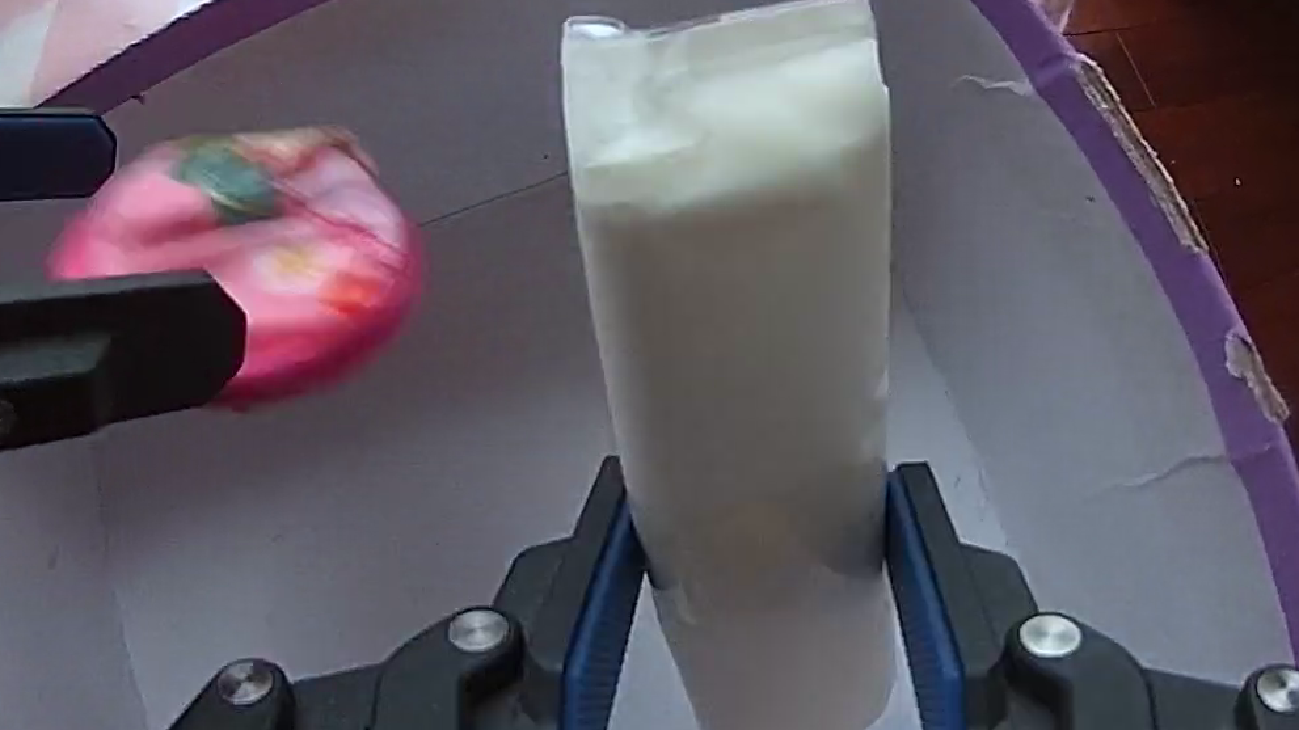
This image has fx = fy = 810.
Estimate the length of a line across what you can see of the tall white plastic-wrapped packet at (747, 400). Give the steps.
Real size ≈ 3.2 cm
Opposite edges: (611, 414), (887, 387)
Apparent size = √((887 − 611)² + (414 − 387)²) = 277 px
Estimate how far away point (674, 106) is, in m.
0.078
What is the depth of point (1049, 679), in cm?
6.8
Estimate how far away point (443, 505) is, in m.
0.206
